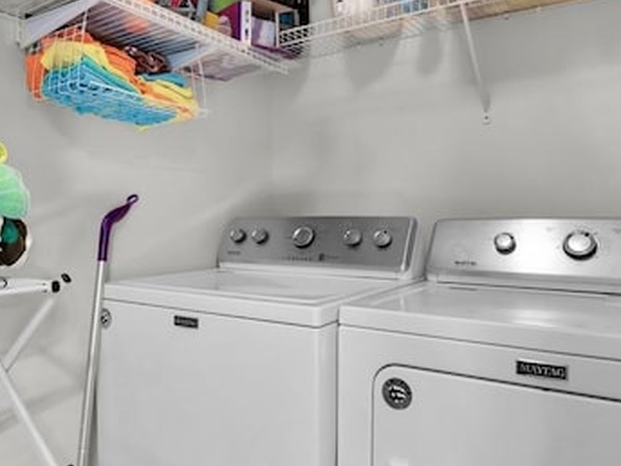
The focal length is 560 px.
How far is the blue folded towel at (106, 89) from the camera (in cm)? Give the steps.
Endpoints: (47, 72), (170, 121)
Physical size ≈ 33.3 cm
Size in pixels = √((170 - 47)² + (121 - 72)²) = 132 px
Distance = focal length × physical size / size in pixels = 560 × 33.3 / 132 = 141.3 cm
